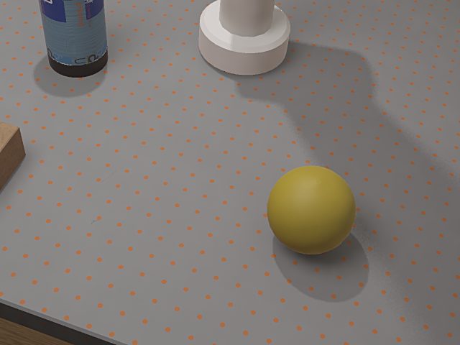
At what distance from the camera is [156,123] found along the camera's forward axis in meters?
0.604

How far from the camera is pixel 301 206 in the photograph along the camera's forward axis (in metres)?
0.481

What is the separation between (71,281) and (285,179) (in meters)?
0.173

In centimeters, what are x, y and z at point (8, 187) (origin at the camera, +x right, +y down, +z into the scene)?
(-17.8, 1.2, 54.6)

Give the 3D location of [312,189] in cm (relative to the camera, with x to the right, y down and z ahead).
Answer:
(5.8, 1.2, 48.3)

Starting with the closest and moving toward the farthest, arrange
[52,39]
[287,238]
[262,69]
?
[287,238], [52,39], [262,69]

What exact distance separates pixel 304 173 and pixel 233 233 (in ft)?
0.263

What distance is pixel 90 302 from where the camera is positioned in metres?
0.486

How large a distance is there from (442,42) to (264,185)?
28.1 cm

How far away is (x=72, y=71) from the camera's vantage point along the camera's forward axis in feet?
2.061

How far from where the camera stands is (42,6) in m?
0.585

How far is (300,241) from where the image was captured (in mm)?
488

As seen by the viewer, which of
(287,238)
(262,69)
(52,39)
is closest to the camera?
(287,238)

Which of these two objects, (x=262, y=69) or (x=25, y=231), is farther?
(x=262, y=69)

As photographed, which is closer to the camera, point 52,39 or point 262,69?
point 52,39

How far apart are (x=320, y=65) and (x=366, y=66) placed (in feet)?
0.155

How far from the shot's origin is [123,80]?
637mm

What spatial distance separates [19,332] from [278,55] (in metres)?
0.851

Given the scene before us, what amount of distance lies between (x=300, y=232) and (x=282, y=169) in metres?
0.107

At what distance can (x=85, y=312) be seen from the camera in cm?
48.0

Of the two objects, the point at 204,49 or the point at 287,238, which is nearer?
the point at 287,238

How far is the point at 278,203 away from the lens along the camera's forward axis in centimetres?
49.2

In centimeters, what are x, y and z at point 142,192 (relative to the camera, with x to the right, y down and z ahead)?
(-7.1, 1.7, 55.3)
